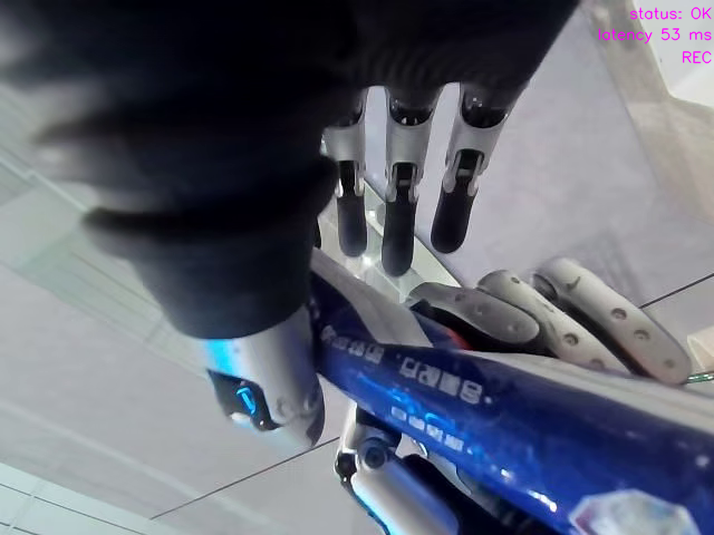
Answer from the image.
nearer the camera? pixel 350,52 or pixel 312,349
Pixel 350,52 is nearer the lens.
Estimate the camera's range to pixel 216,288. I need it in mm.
Approximately 61 millimetres.
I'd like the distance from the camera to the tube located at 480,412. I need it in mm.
Estimated at 70 millimetres.
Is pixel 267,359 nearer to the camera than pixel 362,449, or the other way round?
Pixel 267,359 is closer to the camera.
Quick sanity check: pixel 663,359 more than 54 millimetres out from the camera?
yes
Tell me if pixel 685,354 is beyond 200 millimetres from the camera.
no
